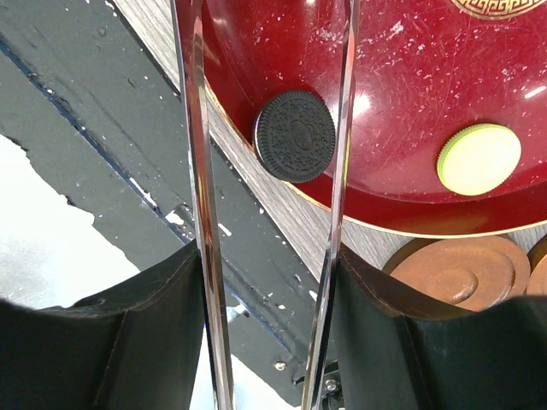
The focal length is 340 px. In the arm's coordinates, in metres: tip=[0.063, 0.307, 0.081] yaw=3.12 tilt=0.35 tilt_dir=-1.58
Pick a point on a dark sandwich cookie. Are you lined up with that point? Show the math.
Dark sandwich cookie: at (295, 135)
Where the gripper would land: (271, 177)
Error right in the image ~ 0.012 m
Error up in the image ~ 0.037 m
Image right, in the arm's axes = (cos(yaw), sin(yaw)) = (cos(3.12), sin(3.12)) = (-1.000, 0.022)
Image up, in the arm's axes = (-sin(yaw), cos(yaw)) = (-0.022, -1.000)
Move = error right * image right + error up * image up = 0.012 * (-1.000, 0.022) + 0.037 * (-0.022, -1.000) = (-0.013, -0.037) m
Goal = tip + move = (0.063, 0.307) + (-0.013, -0.037) = (0.050, 0.270) m
Length of the move = sqrt((-0.013)**2 + (-0.037)**2) = 0.039 m
Lined up (within 0.02 m)? 0.039 >= 0.02, so no
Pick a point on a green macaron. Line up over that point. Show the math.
Green macaron: at (479, 159)
Where the gripper would land: (271, 177)
Error right in the image ~ 0.120 m
Error up in the image ~ 0.019 m
Image right, in the arm's axes = (cos(yaw), sin(yaw)) = (cos(3.12), sin(3.12)) = (-1.000, 0.022)
Image up, in the arm's axes = (-sin(yaw), cos(yaw)) = (-0.022, -1.000)
Move = error right * image right + error up * image up = 0.120 * (-1.000, 0.022) + 0.019 * (-0.022, -1.000) = (-0.120, -0.016) m
Goal = tip + move = (0.063, 0.307) + (-0.120, -0.016) = (-0.057, 0.291) m
Length of the move = sqrt((-0.120)**2 + (-0.016)**2) = 0.121 m
Lined up to begin with (within 0.02 m)? 0.121 >= 0.02, so no
